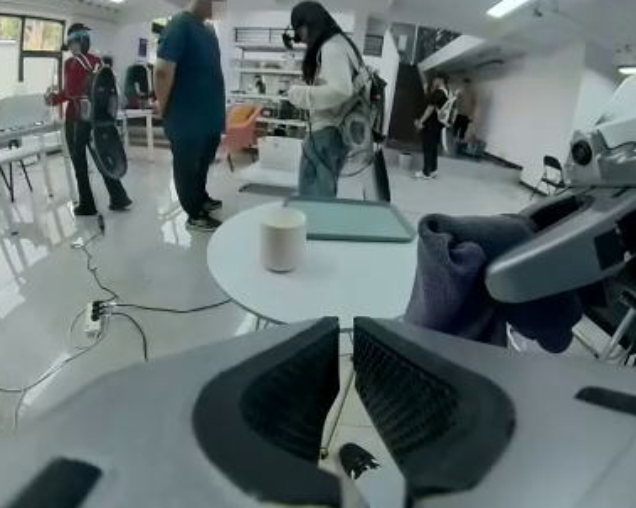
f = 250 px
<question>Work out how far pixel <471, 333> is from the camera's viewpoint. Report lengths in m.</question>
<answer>0.129 m</answer>
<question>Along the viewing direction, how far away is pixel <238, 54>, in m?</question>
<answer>3.484 m</answer>
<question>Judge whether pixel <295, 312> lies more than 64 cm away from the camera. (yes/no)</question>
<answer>no</answer>
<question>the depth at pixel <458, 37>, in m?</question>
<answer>3.206 m</answer>
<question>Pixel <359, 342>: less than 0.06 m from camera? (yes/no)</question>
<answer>no</answer>
